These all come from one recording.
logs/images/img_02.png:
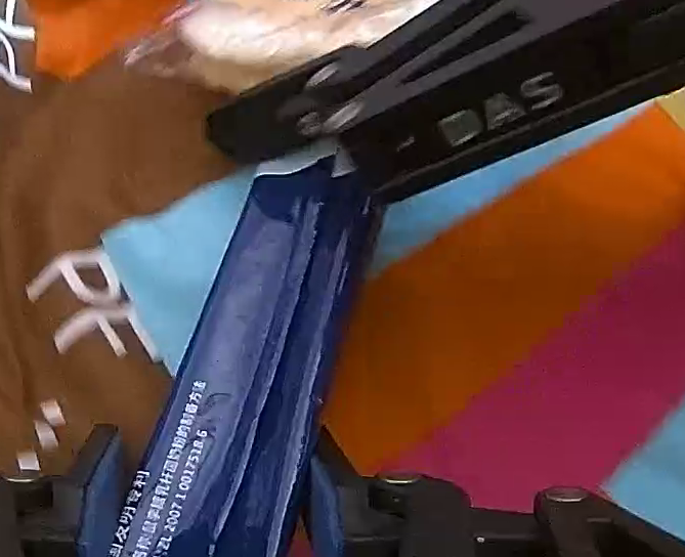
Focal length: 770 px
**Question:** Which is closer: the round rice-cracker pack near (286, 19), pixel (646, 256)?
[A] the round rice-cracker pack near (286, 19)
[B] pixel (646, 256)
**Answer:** A

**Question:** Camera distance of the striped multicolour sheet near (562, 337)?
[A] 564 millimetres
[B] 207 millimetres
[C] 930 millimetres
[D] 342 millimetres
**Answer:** B

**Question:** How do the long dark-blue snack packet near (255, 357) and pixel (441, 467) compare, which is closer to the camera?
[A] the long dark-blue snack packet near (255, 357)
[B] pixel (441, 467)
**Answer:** A

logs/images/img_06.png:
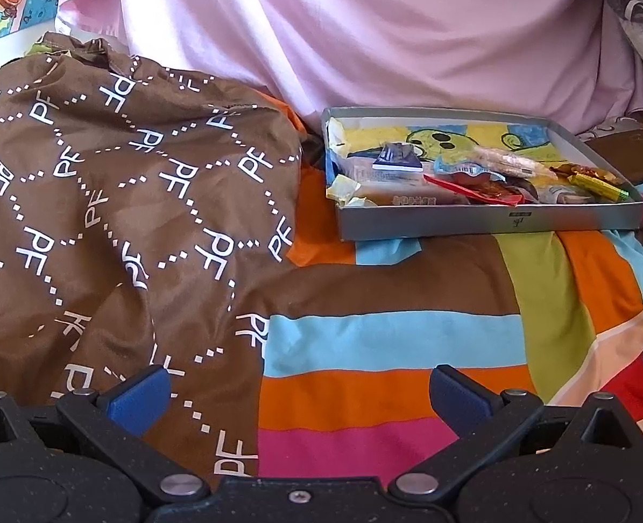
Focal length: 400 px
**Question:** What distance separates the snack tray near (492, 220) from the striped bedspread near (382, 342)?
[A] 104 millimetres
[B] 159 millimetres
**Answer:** B

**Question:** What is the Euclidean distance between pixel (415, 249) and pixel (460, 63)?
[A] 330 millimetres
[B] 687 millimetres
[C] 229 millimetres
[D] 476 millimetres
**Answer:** A

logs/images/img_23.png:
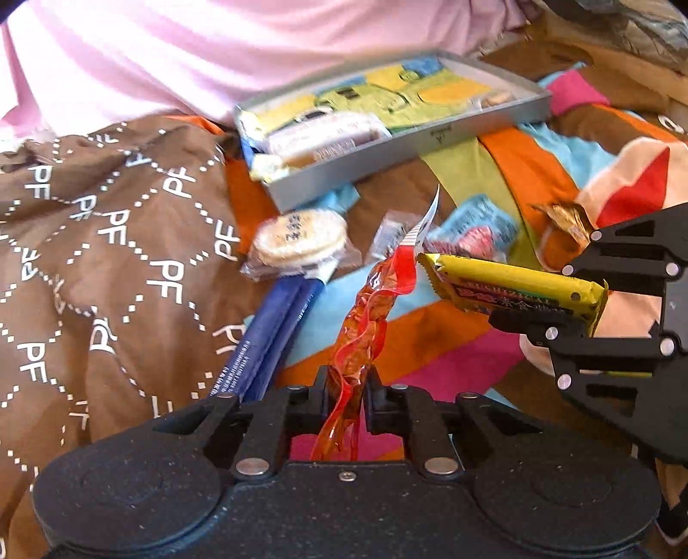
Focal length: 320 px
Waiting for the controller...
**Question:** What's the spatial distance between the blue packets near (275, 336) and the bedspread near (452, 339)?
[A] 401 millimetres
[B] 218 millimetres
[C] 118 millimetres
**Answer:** C

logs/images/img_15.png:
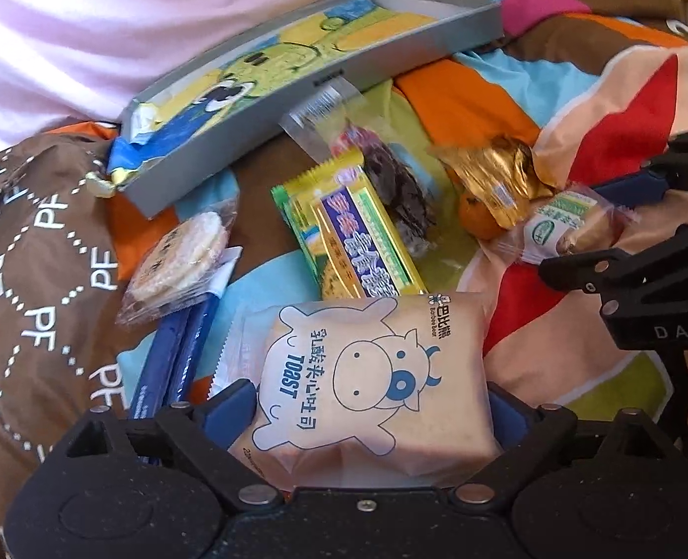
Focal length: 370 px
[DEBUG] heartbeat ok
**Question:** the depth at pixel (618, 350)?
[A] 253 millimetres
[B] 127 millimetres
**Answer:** B

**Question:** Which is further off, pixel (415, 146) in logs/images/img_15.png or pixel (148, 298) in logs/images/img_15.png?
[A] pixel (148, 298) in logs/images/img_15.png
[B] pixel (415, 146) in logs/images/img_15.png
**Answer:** B

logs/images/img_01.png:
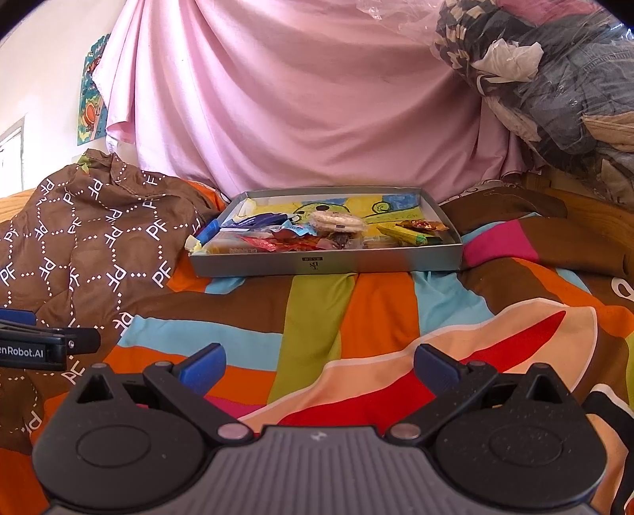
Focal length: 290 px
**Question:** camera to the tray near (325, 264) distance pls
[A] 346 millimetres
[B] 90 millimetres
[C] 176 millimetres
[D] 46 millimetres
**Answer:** A

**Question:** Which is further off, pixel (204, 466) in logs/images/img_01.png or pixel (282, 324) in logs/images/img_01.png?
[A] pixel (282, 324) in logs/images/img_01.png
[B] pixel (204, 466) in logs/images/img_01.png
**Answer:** A

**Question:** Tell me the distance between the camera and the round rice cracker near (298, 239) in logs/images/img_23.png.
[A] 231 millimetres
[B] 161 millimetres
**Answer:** A

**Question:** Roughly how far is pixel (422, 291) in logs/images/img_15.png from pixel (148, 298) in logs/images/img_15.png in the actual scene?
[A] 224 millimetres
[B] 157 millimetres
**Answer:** B

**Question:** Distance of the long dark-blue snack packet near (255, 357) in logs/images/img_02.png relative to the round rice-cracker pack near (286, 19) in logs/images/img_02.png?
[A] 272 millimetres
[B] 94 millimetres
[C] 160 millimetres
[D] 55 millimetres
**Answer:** B

